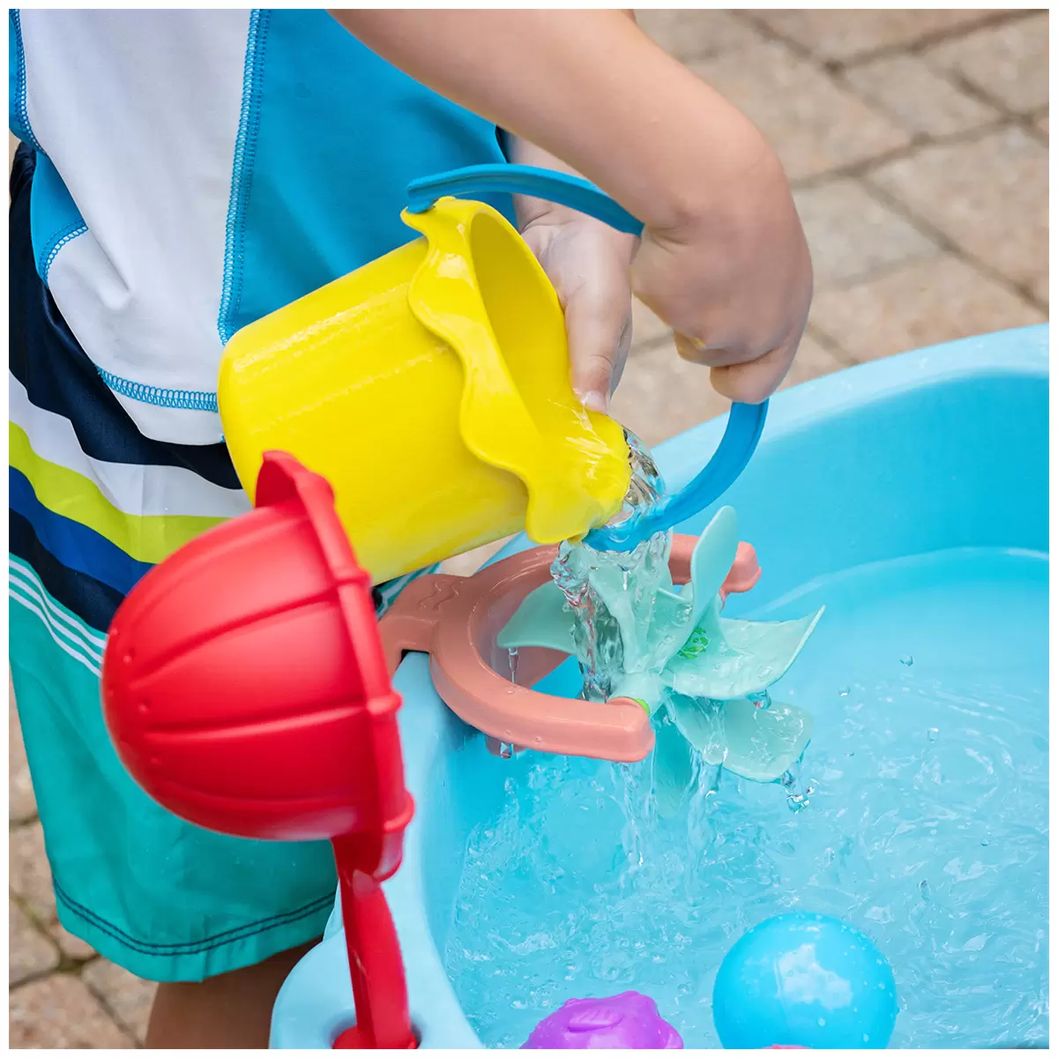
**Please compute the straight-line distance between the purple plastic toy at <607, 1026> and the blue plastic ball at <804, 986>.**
About 6.0 cm, straight-line.

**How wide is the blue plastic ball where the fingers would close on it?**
5.5 cm or so.

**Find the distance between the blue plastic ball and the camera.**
The blue plastic ball sits about 67.8 cm away.

